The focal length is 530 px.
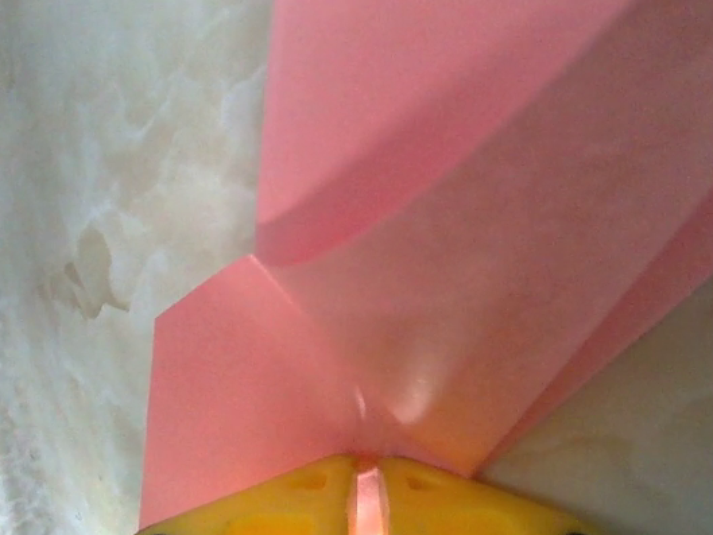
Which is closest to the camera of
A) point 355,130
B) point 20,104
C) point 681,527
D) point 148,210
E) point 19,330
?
point 681,527

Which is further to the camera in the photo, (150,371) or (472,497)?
(150,371)

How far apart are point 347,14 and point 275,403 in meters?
0.078

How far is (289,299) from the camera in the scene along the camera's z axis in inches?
4.05

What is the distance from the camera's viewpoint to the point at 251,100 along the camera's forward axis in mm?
100

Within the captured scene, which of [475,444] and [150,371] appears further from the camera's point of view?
[150,371]

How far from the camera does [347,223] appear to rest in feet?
0.289

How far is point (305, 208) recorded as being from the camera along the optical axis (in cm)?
9.4

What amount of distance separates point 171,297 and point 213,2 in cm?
7.0

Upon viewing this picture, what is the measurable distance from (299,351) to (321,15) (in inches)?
2.36

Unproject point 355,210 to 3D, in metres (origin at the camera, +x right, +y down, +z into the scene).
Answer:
(0.000, -0.009, 0.086)

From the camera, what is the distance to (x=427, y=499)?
0.072 m

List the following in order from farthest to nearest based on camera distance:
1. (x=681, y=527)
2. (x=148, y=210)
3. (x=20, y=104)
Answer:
(x=20, y=104) > (x=148, y=210) > (x=681, y=527)

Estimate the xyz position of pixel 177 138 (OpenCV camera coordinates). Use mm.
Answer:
(-40, -29, 120)

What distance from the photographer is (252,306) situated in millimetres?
113

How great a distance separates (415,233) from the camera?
0.261 feet

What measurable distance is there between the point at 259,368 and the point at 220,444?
3.0 cm

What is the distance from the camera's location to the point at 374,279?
8.7 cm

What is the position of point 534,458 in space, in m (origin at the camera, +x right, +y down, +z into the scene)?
(0.025, 0.027, 0.073)

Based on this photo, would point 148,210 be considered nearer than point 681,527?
No

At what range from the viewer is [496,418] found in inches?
3.01

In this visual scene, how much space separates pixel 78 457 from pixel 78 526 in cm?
4.4

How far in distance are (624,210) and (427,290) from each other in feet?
0.098
